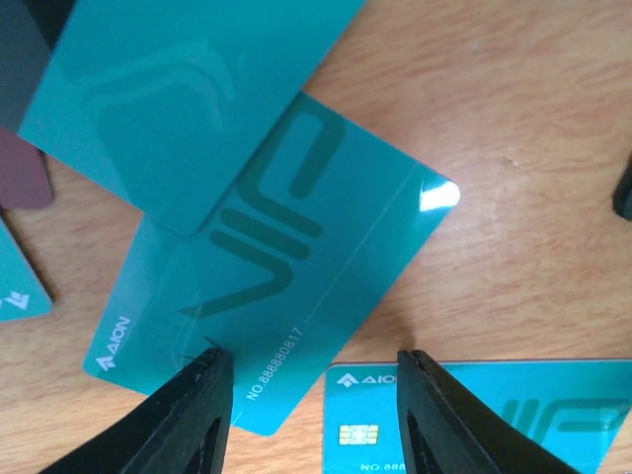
- TCP lateral offset to the teal credit card at (330, 211): Right: 0.3 cm.
- horizontal and vertical gripper correction for the red credit card at (25, 183): Left: 5.5 cm / up: 4.9 cm.
